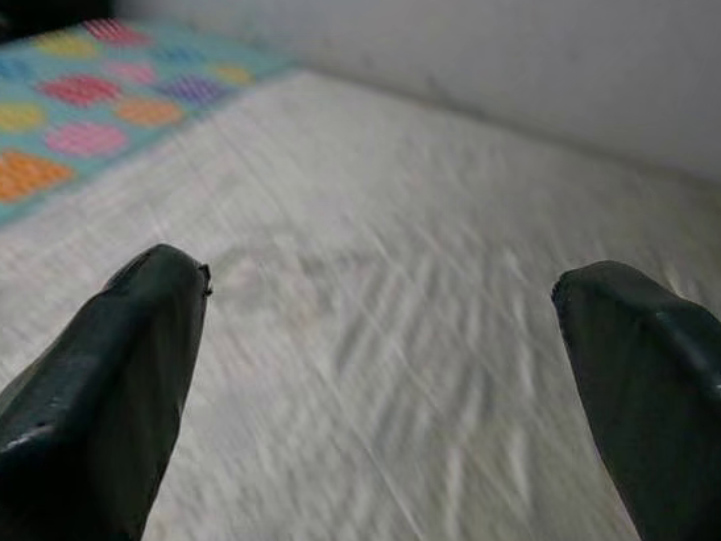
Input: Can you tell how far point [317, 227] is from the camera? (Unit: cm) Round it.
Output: 79 cm.
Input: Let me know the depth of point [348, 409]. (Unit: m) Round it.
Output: 0.53 m.
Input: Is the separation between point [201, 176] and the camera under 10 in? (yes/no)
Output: No.
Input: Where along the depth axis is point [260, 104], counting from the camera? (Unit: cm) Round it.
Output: 115 cm.
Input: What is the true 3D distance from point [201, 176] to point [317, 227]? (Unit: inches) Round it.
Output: 9 in.
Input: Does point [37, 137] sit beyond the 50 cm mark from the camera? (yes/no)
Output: Yes.
